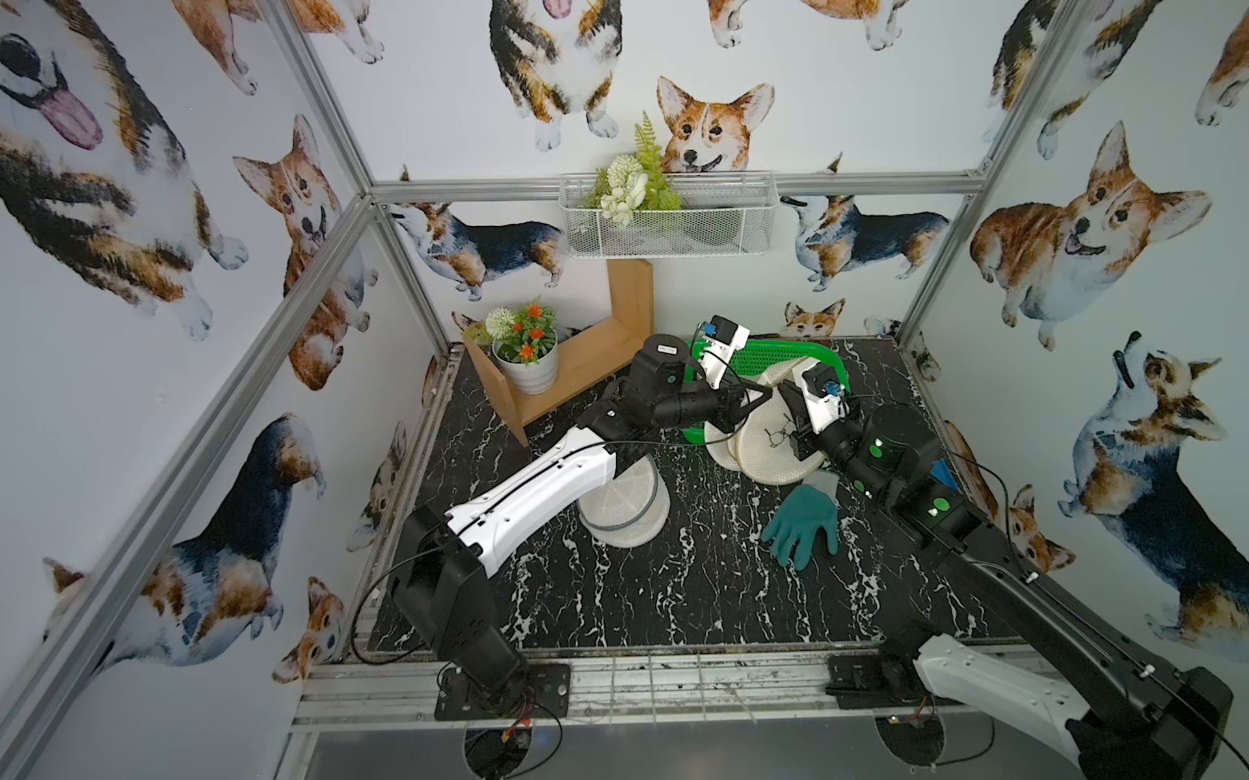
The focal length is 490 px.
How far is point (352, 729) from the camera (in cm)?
73.3
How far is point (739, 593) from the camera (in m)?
0.850
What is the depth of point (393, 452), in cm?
104.5
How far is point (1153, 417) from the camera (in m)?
0.666
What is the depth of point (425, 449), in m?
1.067
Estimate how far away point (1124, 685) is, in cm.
40.6
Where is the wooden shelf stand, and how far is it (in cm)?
(632, 300), 106.0 cm
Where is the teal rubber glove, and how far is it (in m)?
(810, 507), 0.952 m
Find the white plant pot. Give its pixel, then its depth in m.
(538, 377), 0.991 m
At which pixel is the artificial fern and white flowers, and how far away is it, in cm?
(629, 184), 80.4 cm
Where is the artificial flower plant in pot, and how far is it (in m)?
(524, 341), 0.942 m
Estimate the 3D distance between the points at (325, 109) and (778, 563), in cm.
109.9
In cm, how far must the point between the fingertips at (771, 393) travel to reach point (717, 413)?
10.4
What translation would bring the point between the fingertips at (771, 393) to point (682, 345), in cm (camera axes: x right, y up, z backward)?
-13.5, 6.1, 11.3
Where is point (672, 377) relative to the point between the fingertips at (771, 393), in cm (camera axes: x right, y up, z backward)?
-14.7, 2.2, 12.7
